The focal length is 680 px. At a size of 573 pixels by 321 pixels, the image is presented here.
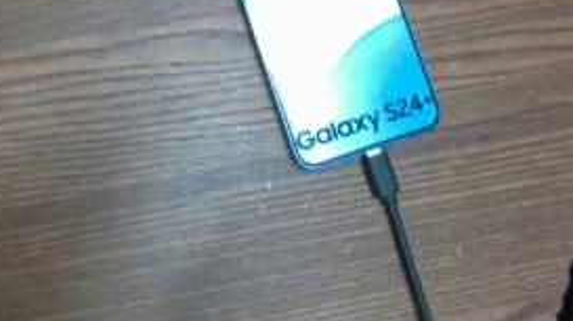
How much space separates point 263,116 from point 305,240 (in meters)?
0.062

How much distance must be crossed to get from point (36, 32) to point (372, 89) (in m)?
0.162

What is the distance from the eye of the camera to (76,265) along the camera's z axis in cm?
30.7

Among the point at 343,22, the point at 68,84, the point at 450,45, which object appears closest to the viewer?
the point at 68,84

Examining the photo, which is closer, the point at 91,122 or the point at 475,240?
the point at 91,122

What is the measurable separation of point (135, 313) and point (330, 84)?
0.458ft

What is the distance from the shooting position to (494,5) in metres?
0.360

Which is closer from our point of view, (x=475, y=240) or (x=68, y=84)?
(x=68, y=84)

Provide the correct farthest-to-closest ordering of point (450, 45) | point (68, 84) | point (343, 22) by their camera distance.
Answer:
point (450, 45)
point (343, 22)
point (68, 84)

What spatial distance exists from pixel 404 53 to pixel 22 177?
0.190 meters

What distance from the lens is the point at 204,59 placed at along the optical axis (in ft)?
1.062

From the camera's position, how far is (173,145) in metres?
0.319

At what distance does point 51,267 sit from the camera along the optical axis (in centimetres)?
30.4

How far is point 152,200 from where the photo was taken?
0.316 metres

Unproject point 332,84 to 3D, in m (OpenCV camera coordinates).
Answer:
(0.021, -0.037, 0.330)

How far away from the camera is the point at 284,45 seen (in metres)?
0.326

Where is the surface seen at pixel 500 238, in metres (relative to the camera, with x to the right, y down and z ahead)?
(0.102, 0.036, 0.356)

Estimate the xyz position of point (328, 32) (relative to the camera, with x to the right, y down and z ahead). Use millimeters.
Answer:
(20, -62, 330)

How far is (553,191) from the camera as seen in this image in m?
0.363

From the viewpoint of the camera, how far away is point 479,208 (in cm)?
35.4

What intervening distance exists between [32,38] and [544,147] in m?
0.258

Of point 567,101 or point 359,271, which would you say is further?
point 567,101

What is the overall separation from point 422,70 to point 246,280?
0.430ft
